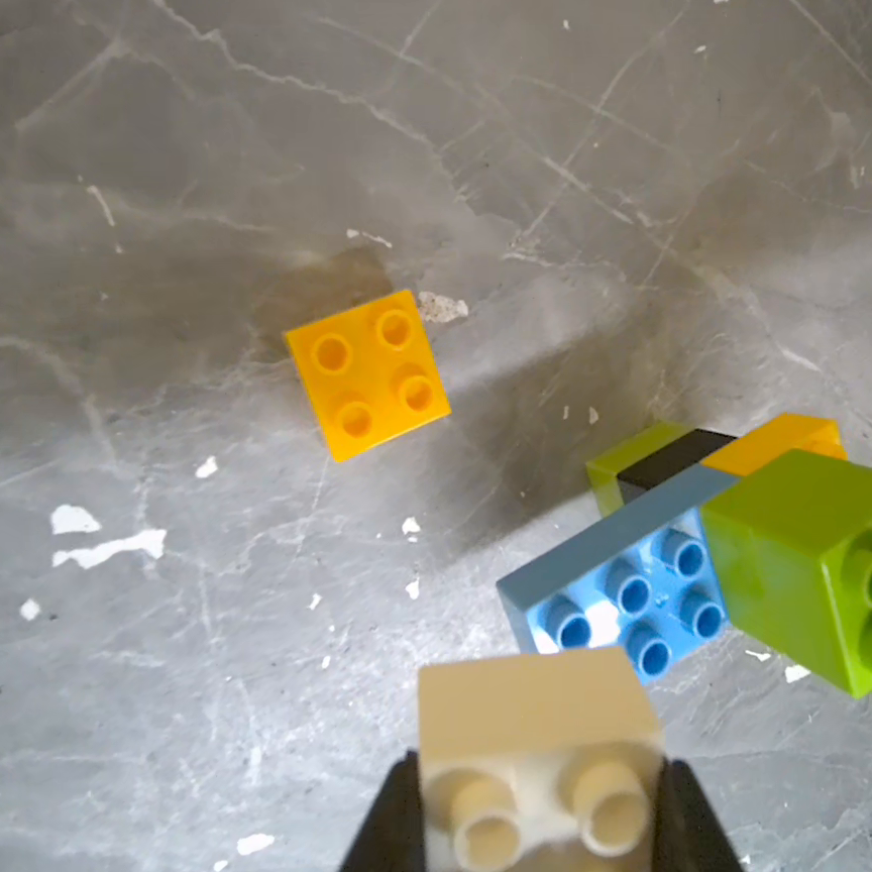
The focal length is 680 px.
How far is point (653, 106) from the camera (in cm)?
21.0
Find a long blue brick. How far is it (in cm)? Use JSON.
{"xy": [632, 559], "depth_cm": 15.7}
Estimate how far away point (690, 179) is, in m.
0.218
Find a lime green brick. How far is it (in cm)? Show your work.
Location: (806, 526)
Edges: (787, 655), (846, 461)
Size in pixels = √((846 − 787)² + (655 − 461)²) = 203 px
Real size ≈ 4.1 cm
Distance from the camera = focal length × real size ÷ size in pixels = 680 × 4.1 ÷ 203 = 13.7 cm
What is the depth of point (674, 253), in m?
0.218
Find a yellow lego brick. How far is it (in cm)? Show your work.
Location: (362, 353)
Edges: (309, 398), (431, 353)
Size in pixels = √((431 − 309)² + (398 − 353)²) = 130 px
Real size ≈ 3.1 cm
Distance from the camera = focal length × real size ÷ size in pixels = 680 × 3.1 ÷ 130 = 16.2 cm
